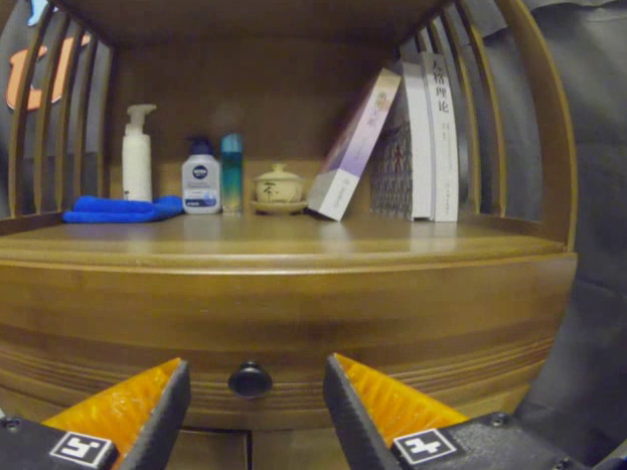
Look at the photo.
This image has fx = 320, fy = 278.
Prompt: Give me the depth of the small dark round knob at x=250, y=379.
A: 175 mm B: 115 mm
Response: A

Prompt: As seen in the photo, which lies farther from the camera: the folded blue cloth at x=120, y=209 or the saucer at x=279, y=209?
A: the folded blue cloth B: the saucer
Response: B

Prompt: the depth at the white pump bottle at x=137, y=155?
A: 411 mm B: 1634 mm C: 819 mm D: 3259 mm
Response: A

Prompt: Please report the distance between the lens and the point at x=467, y=33.
A: 296 mm B: 642 mm
Response: A

Prompt: i need the depth for the point at x=325, y=187
A: 406 mm B: 229 mm C: 721 mm
Response: A

